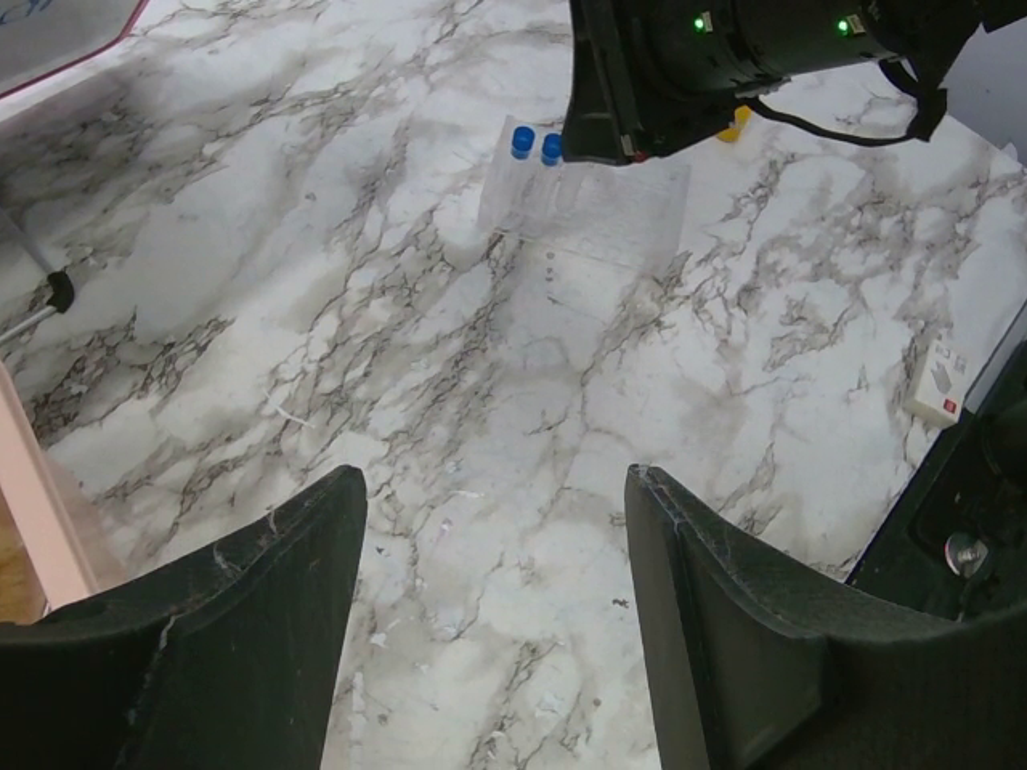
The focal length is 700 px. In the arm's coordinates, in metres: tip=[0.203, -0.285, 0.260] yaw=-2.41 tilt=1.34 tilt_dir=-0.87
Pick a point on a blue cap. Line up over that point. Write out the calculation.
Blue cap: pixel (523, 137)
Spot straight below the gripper: (451, 637)
Gap right in the image ≈ 0.025 m
Gap up in the image ≈ 0.265 m
Image right, in the arm's axes = (cos(yaw), sin(yaw)) = (cos(-2.41), sin(-2.41)) = (-0.744, -0.668)
Image up, in the arm's axes = (-sin(yaw), cos(yaw)) = (0.668, -0.744)
Move = gap right · image right + gap up · image up = 0.025 · (-0.744, -0.668) + 0.265 · (0.668, -0.744) = (0.158, -0.214) m
New position = tip + move = (0.203, -0.285) + (0.158, -0.214) = (0.361, -0.499) m
Length of the move = √(0.158² + (-0.214)²) = 0.266 m
Lined up to begin with (within 0.02 m)? 0.266 ≥ 0.02, so no
